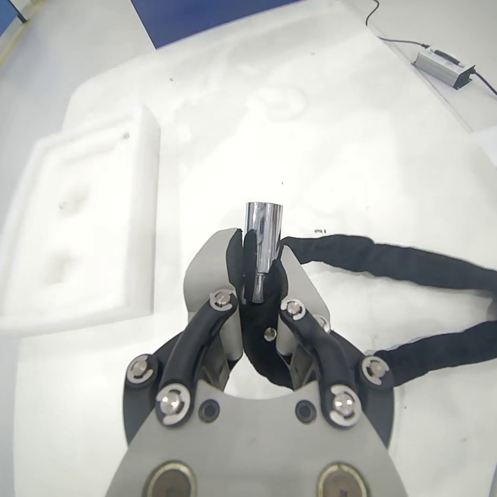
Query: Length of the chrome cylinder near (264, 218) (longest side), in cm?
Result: About 5 centimetres.
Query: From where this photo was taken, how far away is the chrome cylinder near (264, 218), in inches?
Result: About 4 inches.
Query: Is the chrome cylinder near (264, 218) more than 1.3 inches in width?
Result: No.
